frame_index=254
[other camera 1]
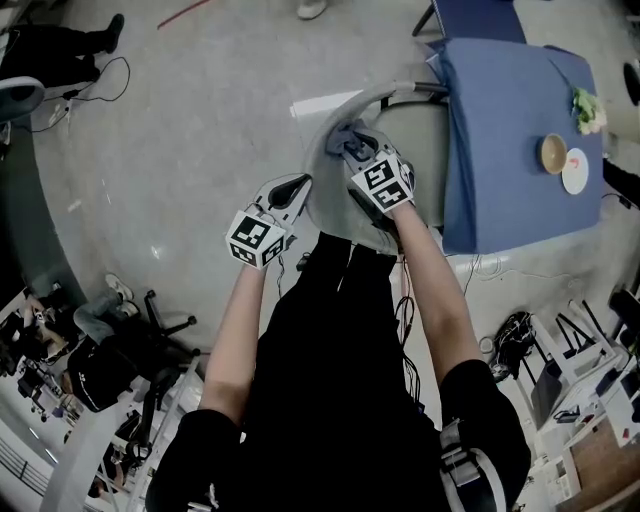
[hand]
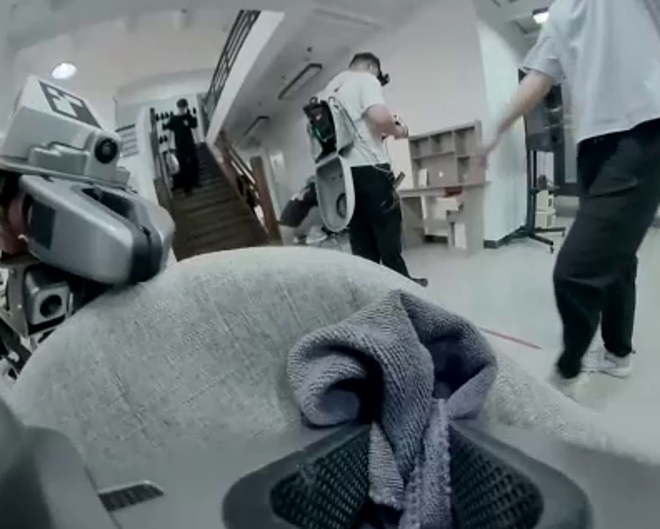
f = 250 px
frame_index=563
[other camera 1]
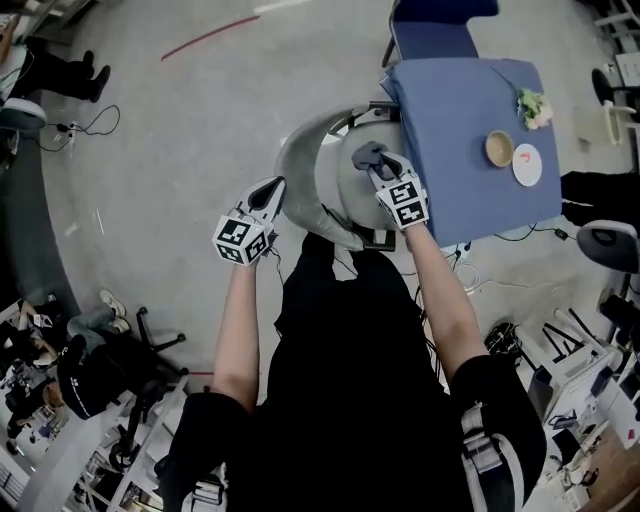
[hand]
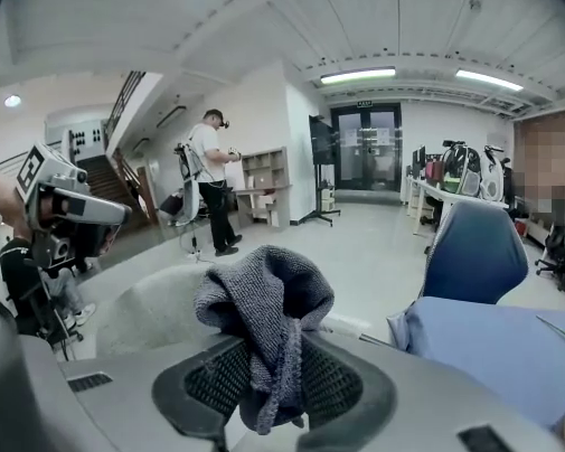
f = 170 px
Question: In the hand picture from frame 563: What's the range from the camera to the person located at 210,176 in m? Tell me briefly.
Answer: About 1.82 metres.

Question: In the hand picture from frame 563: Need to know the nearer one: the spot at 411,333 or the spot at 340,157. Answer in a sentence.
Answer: I'd say the spot at 411,333.

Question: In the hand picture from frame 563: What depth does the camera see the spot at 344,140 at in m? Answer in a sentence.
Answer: It's about 4.53 metres away.

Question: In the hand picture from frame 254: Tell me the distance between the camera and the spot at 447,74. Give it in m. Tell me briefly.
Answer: 2.17 metres.

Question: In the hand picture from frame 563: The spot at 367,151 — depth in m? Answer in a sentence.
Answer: It's 4.30 metres away.

